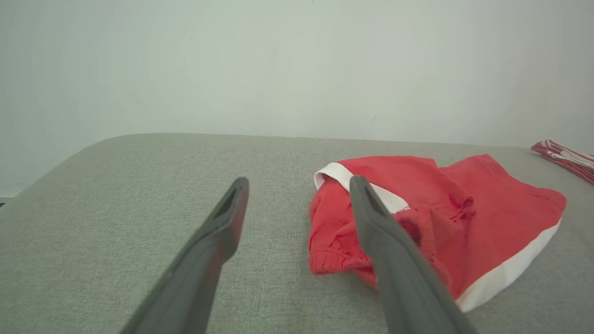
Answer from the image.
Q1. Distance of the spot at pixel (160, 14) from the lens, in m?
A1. 0.501m

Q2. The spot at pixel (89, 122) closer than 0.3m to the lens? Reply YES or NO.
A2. NO

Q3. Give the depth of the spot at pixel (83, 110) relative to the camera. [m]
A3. 0.570m

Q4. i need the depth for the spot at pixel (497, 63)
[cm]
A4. 59.2cm

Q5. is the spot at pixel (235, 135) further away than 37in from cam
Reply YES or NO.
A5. NO

